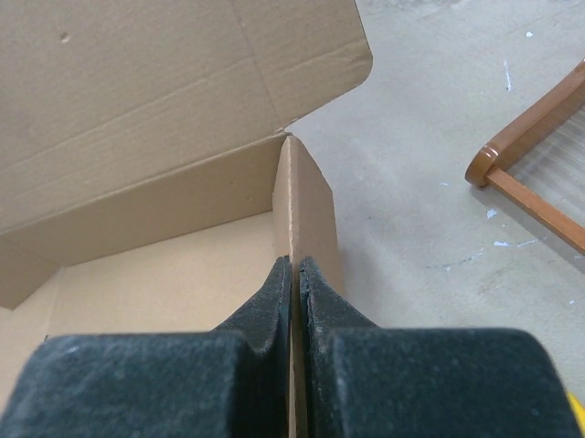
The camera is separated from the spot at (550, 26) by 28.4 cm.
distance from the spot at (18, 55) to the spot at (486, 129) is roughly 30.0 cm
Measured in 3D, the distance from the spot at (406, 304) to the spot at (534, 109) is 14.3 cm.
